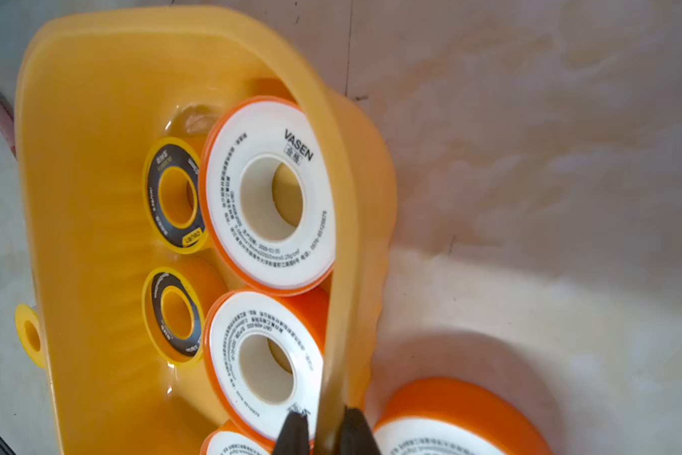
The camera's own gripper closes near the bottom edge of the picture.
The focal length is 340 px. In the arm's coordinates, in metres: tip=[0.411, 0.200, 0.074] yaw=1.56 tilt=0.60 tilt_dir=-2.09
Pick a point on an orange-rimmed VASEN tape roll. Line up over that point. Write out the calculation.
Orange-rimmed VASEN tape roll: pixel (262, 332)
Spot straight below the gripper: (326, 430)
Offset right in the image ≈ -0.055 m
Offset up in the image ≈ -0.001 m
Image right, in the arm's axes = (cos(yaw), sin(yaw)) = (cos(1.56), sin(1.56)) = (0.011, 1.000)
Image up, in the arm's axes = (-sin(yaw), cos(yaw)) = (-1.000, 0.011)
Move = offset right × image right + offset up × image up = -0.055 × (0.011, 1.000) + (-0.001) × (-1.000, 0.011) = (0.000, -0.055) m
Target = tip + move = (0.411, 0.200) + (0.000, -0.055) = (0.411, 0.145) m
Distance to move = √(0.000² + (-0.055)²) = 0.055 m
Lined up to begin with (within 0.02 m)? 0.055 ≥ 0.02, so no
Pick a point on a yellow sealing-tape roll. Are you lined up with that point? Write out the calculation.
Yellow sealing-tape roll: pixel (172, 168)
Spot straight below the gripper: (326, 430)
Offset right in the image ≈ -0.115 m
Offset up in the image ≈ 0.067 m
Image right, in the arm's axes = (cos(yaw), sin(yaw)) = (cos(1.56), sin(1.56)) = (0.011, 1.000)
Image up, in the arm's axes = (-sin(yaw), cos(yaw)) = (-1.000, 0.011)
Move = offset right × image right + offset up × image up = -0.115 × (0.011, 1.000) + 0.067 × (-1.000, 0.011) = (-0.068, -0.114) m
Target = tip + move = (0.411, 0.200) + (-0.068, -0.114) = (0.343, 0.086) m
Distance to move = √((-0.068)² + (-0.114)²) = 0.133 m
Lined up (within 0.02 m)? 0.133 ≥ 0.02, so no
